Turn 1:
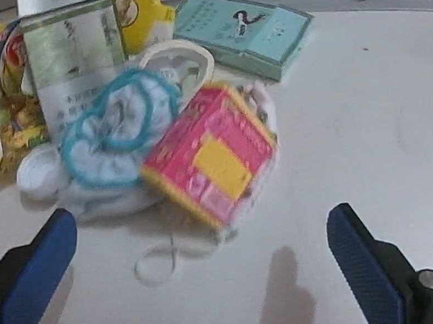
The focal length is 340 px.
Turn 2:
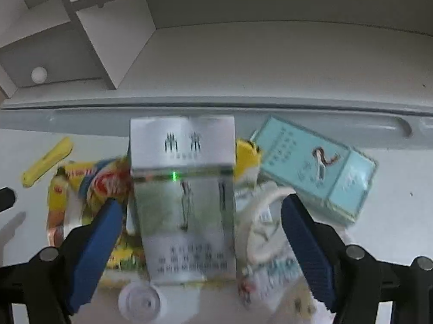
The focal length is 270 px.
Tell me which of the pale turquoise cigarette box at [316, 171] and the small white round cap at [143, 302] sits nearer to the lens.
the small white round cap
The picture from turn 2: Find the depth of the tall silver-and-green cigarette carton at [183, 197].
about 0.137 m
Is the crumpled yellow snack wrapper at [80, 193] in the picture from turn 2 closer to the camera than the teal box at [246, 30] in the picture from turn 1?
yes
